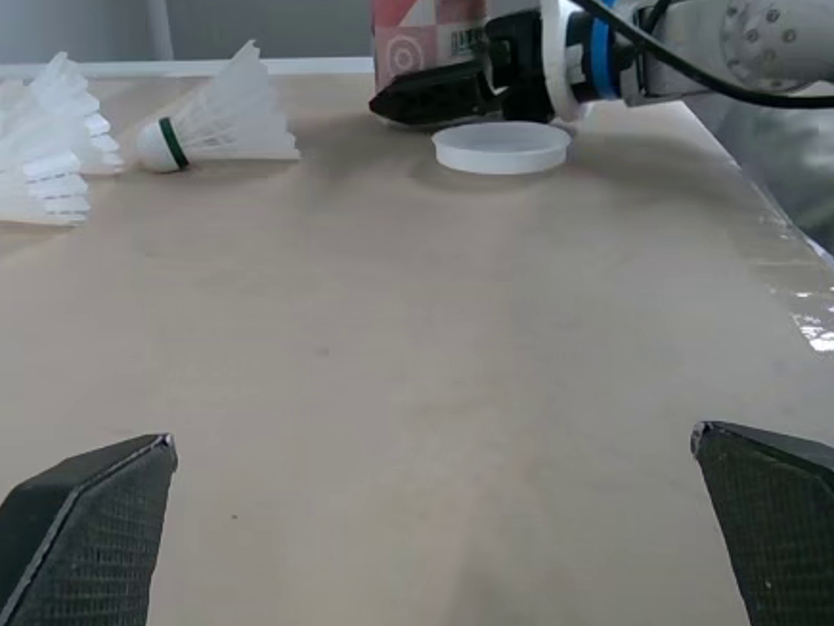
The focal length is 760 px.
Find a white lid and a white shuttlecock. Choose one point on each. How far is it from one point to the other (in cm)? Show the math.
White lid: at (494, 148), depth ≈ 38.7 cm
White shuttlecock: at (230, 119), depth ≈ 39.5 cm
Difference across the image ≈ 13.8 cm
Depth difference = 39.5 - 38.7 = 0.8 cm
Straight-line distance = sqrt(difference across the image^2 + depth difference^2) = sqrt(13.8^2 + 0.8^2) = 13.8 cm
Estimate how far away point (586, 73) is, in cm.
38.9
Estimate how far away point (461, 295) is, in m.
0.254
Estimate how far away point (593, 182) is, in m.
0.353
